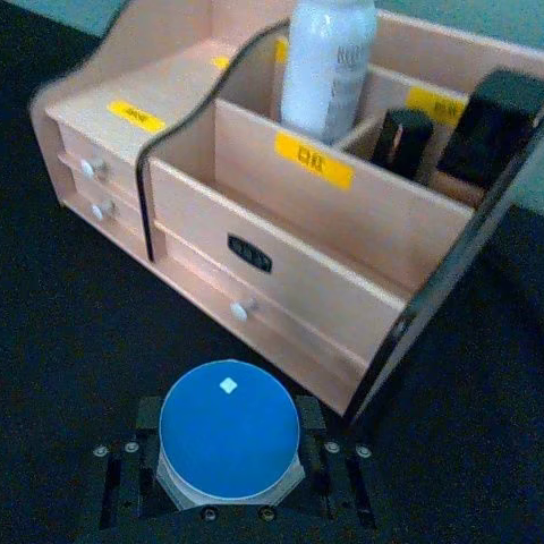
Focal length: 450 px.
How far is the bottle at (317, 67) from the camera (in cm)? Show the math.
Real size ≈ 4.1 cm
Opposite edges: (288, 64), (365, 73)
Size in the image = √((365 − 288)² + (73 − 64)²) = 78 px
Distance from the camera = focal length × real size ÷ size in the image = 450 × 4.1 ÷ 78 = 23.7 cm
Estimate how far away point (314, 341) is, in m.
0.244
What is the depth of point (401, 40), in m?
0.283
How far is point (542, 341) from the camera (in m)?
0.271
